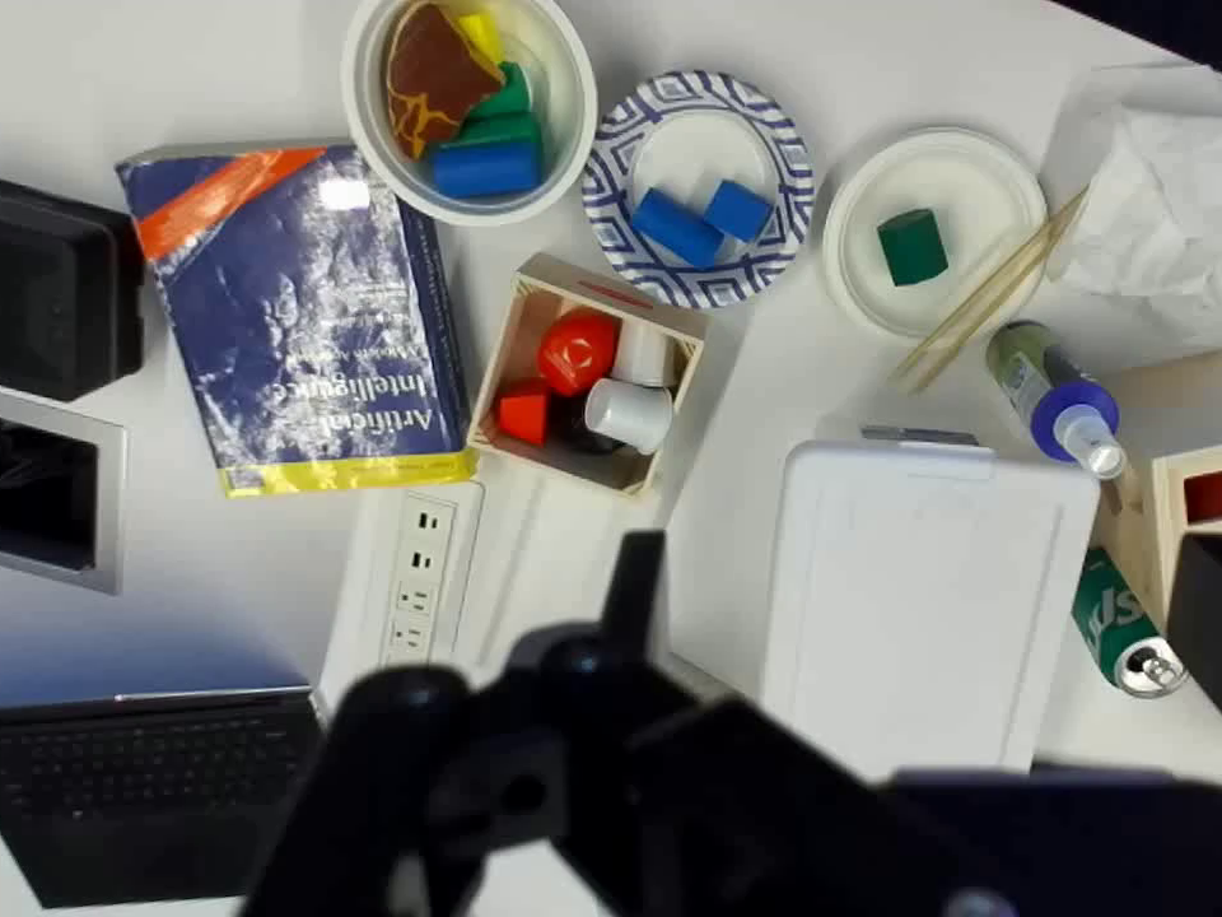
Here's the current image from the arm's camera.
| the blue-and-white patterned plate located at x=791, y=158 camera range | 61.4 cm. |
| the white bowl located at x=360, y=77 camera range | 57.1 cm. |
| the plain white plate located at x=978, y=164 camera range | 63.4 cm. |
| the dark green block located at x=913, y=246 camera range | 62.9 cm. |
| the plain white plate located at x=978, y=164 measured width | 15.1 cm. |
| line length the dark green block located at x=913, y=246 to the plain white plate located at x=978, y=164 | 7.2 cm. |
